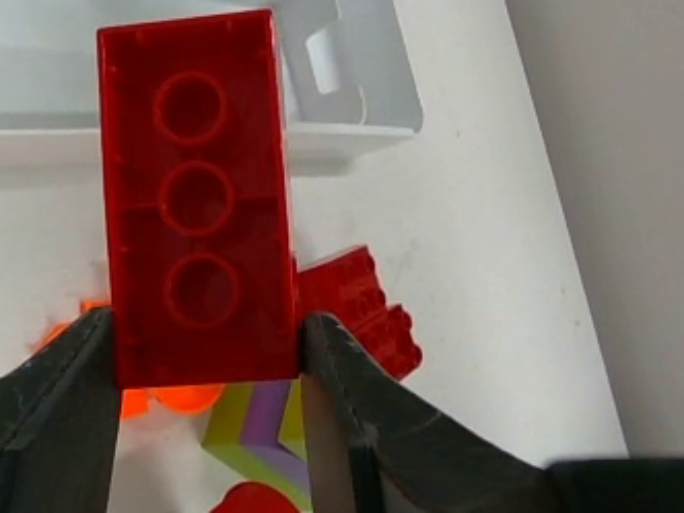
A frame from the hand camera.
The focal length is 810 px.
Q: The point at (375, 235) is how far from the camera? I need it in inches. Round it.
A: 18 inches
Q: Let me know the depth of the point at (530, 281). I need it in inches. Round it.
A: 25 inches
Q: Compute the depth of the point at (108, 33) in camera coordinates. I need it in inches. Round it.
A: 5 inches
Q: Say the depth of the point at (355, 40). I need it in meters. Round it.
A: 0.44 meters
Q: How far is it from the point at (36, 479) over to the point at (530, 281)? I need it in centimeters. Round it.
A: 57 centimeters
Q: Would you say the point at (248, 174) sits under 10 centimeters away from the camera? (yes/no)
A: no
